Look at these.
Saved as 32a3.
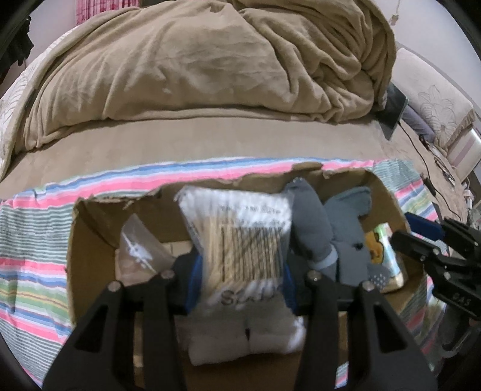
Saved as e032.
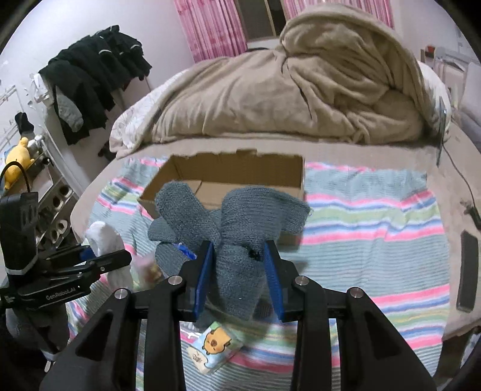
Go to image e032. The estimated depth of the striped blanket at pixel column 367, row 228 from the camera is 0.209 meters.
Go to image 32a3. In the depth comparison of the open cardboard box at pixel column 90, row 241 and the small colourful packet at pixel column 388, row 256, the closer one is the open cardboard box.
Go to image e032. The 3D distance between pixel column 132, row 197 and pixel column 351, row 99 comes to 0.620 meters.
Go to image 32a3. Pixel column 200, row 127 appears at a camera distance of 0.277 meters.
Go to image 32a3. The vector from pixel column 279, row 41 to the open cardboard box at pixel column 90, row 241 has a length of 0.386 meters.
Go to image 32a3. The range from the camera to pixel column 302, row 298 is 0.065 meters.
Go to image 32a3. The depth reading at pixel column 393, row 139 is 0.445 meters.
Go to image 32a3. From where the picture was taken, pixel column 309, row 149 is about 0.296 meters away.
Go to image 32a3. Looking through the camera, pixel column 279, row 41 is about 0.242 meters away.
